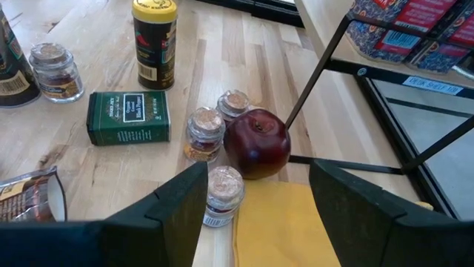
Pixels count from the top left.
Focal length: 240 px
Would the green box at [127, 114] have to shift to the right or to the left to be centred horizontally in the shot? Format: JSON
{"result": "right"}
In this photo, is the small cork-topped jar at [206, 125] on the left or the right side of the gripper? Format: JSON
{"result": "left"}
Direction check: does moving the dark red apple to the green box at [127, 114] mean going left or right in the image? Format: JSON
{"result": "left"}
